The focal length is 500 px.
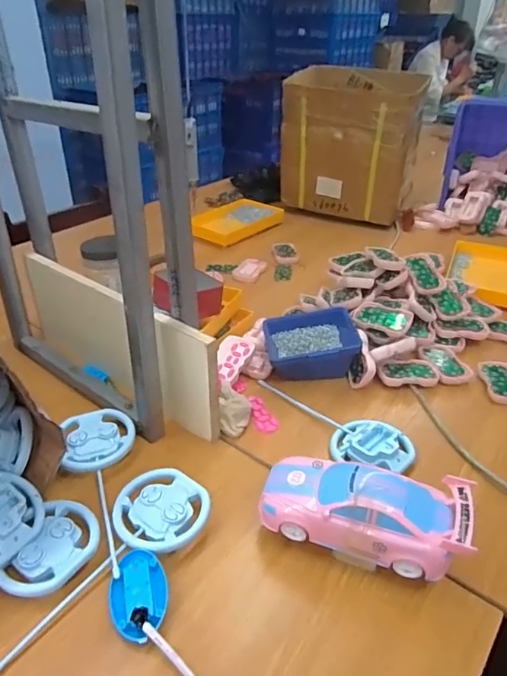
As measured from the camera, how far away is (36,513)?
530 mm

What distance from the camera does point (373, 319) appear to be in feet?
2.60

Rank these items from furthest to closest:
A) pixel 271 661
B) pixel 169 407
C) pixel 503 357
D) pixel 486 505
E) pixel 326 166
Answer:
pixel 326 166 > pixel 503 357 > pixel 169 407 > pixel 486 505 > pixel 271 661

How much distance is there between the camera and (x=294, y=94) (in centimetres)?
118.3

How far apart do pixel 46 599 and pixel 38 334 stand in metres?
0.46

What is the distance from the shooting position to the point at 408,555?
0.48 metres

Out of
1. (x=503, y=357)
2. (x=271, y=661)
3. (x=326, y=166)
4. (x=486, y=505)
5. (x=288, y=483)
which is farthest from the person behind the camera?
(x=326, y=166)

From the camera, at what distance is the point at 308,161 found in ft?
4.15

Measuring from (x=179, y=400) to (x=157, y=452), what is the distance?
72 mm

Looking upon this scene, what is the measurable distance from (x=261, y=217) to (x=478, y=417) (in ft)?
2.55

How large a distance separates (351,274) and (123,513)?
558mm

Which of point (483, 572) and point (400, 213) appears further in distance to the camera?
point (400, 213)

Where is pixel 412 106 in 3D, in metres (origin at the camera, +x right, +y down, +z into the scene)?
(0.353, -0.515, 1.109)

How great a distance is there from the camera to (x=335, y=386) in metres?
0.77

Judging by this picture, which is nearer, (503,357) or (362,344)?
(362,344)

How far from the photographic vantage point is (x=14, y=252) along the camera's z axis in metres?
0.76

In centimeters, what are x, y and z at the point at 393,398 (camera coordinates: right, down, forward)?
(20.6, 8.9, 74.2)

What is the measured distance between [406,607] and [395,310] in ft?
1.44

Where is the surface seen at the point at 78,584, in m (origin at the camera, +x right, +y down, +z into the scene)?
(-0.169, 0.238, 0.490)

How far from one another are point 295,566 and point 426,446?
0.807 feet

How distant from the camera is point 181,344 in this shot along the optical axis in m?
0.60

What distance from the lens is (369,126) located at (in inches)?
45.33

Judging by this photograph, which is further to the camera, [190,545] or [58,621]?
[190,545]
